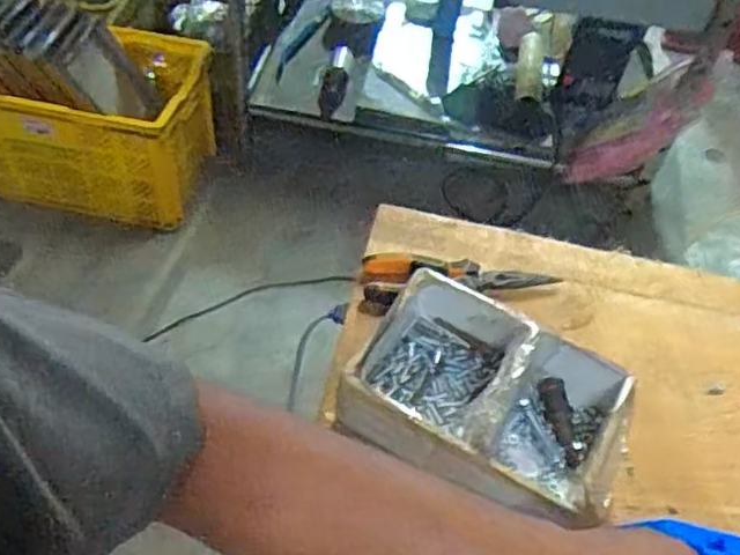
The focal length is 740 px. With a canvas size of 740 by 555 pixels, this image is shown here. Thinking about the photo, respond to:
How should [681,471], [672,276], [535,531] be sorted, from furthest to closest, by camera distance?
[672,276] > [681,471] > [535,531]

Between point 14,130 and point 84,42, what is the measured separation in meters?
0.277

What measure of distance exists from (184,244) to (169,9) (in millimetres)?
628

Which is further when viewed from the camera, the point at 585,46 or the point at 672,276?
the point at 585,46

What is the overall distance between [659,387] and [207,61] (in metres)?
1.274

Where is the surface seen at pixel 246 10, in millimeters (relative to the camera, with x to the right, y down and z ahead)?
(-341, -738, 2032)

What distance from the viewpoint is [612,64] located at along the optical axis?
176.4cm

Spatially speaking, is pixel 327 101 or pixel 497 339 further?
pixel 327 101

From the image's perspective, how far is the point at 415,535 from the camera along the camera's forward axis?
1.318 ft

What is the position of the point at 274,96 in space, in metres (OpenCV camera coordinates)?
(-0.221, -0.418, 1.697)

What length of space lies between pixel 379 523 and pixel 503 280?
41.9 centimetres

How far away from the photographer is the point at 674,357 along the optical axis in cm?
75.3

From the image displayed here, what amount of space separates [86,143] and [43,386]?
1.406 metres

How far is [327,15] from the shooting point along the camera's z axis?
6.075 ft

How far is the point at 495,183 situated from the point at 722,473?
4.011 ft

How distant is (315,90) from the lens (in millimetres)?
1692

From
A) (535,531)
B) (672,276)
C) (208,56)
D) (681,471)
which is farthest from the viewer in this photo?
(208,56)

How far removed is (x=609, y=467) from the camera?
59.7 cm

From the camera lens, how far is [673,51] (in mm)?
2335

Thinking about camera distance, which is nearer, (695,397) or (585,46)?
(695,397)

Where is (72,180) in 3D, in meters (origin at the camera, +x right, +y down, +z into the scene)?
(-0.701, -0.227, 1.716)

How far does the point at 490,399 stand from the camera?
1.980ft

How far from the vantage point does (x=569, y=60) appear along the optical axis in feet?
5.841
